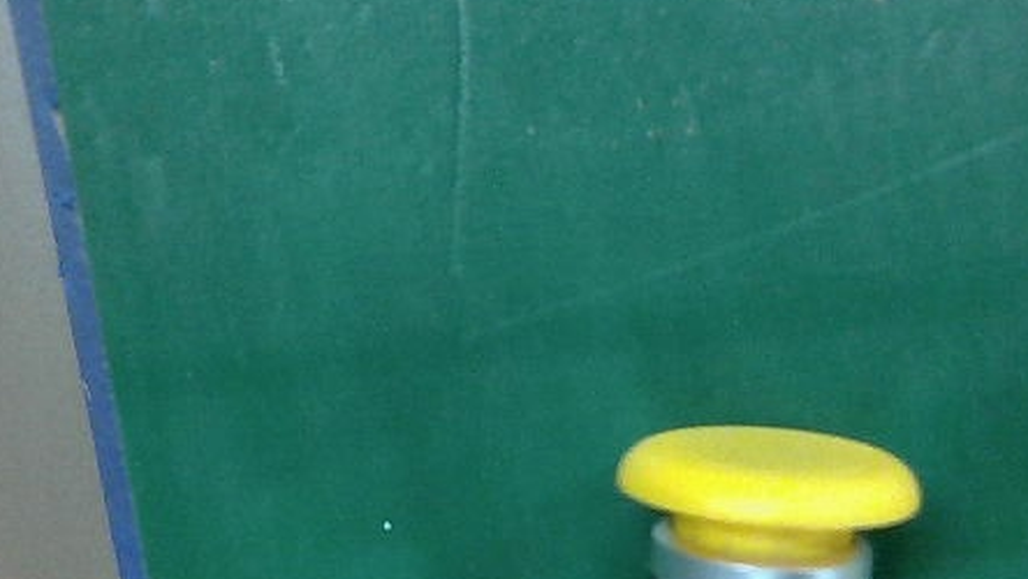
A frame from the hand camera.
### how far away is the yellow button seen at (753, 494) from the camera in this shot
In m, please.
0.132m

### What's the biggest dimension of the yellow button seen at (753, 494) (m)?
0.039m

